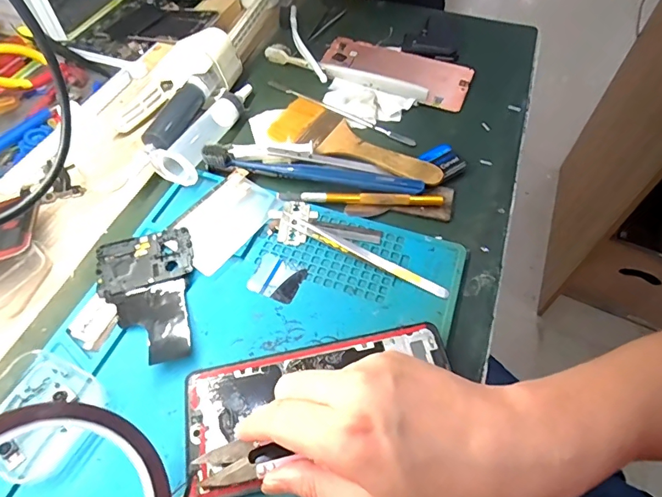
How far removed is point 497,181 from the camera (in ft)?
1.253

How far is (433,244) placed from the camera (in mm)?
342

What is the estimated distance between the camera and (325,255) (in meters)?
0.337

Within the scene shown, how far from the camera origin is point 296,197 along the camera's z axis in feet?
1.202

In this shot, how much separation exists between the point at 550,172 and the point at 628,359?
4.411 ft

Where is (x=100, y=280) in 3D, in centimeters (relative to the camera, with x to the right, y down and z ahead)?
(-16.7, 2.3, 31.8)

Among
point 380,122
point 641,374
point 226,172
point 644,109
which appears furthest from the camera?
point 644,109

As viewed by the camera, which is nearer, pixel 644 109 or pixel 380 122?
pixel 380 122

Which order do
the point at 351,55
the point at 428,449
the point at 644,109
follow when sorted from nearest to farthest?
the point at 428,449, the point at 351,55, the point at 644,109

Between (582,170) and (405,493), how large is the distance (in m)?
1.234

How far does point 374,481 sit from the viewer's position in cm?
18.3

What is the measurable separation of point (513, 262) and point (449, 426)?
1163mm

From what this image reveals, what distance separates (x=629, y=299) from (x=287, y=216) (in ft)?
3.481

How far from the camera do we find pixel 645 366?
0.240 metres

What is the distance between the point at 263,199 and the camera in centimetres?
36.4

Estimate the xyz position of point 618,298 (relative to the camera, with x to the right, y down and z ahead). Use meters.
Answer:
(0.713, 0.125, 1.090)

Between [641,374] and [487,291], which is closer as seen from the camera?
[641,374]

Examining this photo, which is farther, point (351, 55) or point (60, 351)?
point (351, 55)

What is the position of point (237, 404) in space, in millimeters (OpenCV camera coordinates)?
(-56, 94, 265)

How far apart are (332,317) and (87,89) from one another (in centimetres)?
36.1

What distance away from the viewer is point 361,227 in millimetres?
352

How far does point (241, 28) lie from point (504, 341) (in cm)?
97.9

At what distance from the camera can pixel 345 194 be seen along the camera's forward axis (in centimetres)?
36.5
